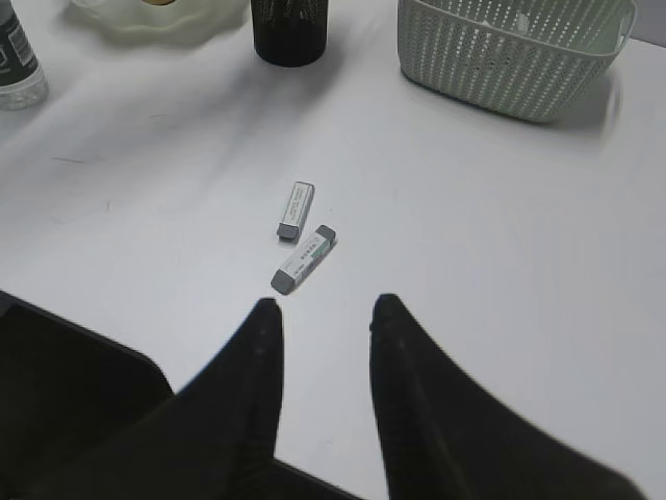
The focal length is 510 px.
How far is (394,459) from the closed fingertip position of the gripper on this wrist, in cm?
3.3

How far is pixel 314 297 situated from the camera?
36.2 centimetres

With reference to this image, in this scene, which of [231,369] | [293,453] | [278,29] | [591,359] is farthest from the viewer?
[278,29]

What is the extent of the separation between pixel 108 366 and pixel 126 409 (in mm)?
32

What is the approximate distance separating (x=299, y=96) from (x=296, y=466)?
324 millimetres

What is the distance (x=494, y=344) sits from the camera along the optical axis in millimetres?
350

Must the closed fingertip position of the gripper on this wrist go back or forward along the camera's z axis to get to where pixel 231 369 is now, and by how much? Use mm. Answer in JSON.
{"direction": "back", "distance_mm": 35}

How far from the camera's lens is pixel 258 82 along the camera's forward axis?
0.492m

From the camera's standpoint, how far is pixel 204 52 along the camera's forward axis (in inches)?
20.17

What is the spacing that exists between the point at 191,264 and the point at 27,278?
111 mm

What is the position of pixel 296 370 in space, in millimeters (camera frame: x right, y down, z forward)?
(-25, 90, 331)

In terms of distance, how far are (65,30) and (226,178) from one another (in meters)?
0.258

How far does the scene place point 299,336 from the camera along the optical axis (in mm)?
345

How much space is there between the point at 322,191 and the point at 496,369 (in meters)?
0.189

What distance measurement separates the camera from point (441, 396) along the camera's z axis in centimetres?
7.8

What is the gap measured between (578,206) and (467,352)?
0.173 meters

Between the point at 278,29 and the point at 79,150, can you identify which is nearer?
the point at 79,150

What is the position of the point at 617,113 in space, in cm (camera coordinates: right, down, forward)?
(27.5, -11.5, 50.2)

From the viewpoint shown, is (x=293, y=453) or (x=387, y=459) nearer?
(x=387, y=459)

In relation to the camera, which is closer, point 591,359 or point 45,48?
point 591,359

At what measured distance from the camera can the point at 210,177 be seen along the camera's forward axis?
420mm

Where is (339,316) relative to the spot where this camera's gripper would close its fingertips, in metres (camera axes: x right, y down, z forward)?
(0.004, 0.034, 0.234)

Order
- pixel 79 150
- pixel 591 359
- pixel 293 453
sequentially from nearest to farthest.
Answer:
pixel 293 453 < pixel 591 359 < pixel 79 150

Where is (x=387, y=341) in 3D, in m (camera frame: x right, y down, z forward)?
(0.010, 0.021, 0.098)

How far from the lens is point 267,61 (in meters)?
0.511

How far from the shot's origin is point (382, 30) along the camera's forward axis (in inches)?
21.85

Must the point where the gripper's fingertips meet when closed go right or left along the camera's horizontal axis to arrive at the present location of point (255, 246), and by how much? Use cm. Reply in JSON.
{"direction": "left", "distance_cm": 5.9}
